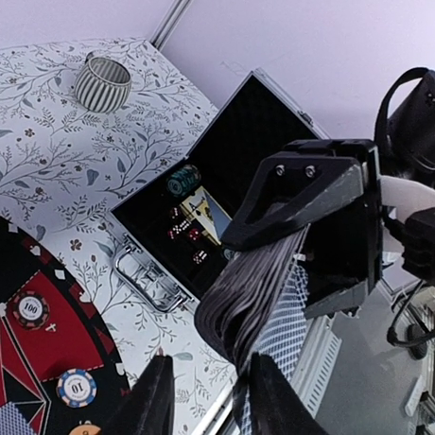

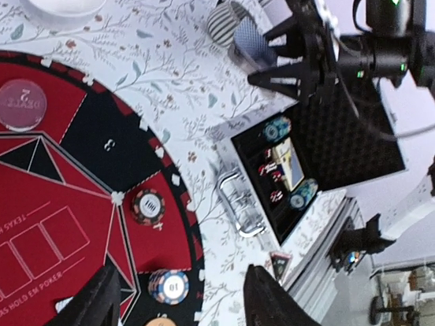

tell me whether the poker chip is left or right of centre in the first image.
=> left
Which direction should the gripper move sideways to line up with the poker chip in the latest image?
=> left
